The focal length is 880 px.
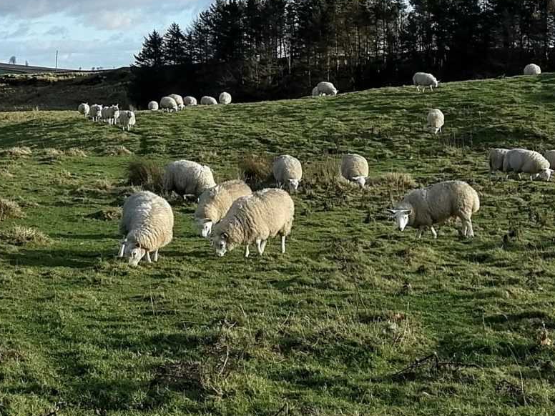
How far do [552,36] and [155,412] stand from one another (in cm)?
7307

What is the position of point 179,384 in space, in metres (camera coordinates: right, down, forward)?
(-0.94, 1.66, 8.20)

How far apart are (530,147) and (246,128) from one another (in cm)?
1115

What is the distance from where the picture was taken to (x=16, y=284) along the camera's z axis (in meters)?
12.2

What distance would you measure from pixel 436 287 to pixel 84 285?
5.04m

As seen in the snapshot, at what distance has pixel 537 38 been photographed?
7380cm

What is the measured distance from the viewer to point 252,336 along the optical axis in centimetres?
971

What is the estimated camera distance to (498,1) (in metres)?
73.0

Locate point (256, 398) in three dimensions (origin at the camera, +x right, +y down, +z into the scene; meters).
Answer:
(-0.21, 1.72, 7.99)

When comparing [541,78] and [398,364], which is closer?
[398,364]

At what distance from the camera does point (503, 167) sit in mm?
26869

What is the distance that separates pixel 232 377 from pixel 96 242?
8080mm

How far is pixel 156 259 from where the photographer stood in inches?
562

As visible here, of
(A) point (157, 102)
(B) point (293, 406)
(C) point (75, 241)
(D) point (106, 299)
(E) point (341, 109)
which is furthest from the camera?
(A) point (157, 102)

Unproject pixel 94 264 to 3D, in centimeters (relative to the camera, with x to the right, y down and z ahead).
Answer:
(-295, 91, 1380)

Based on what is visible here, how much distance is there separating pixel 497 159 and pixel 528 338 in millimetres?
17617

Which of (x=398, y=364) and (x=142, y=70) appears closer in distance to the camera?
(x=398, y=364)

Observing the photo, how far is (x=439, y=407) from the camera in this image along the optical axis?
8.03 metres

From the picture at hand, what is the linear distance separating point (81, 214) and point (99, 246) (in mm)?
3591

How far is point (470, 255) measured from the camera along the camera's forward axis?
51.1 feet

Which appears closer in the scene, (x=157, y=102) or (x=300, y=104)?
(x=300, y=104)

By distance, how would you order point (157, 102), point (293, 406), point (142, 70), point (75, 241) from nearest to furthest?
point (293, 406), point (75, 241), point (157, 102), point (142, 70)

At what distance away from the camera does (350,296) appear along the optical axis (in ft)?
40.0
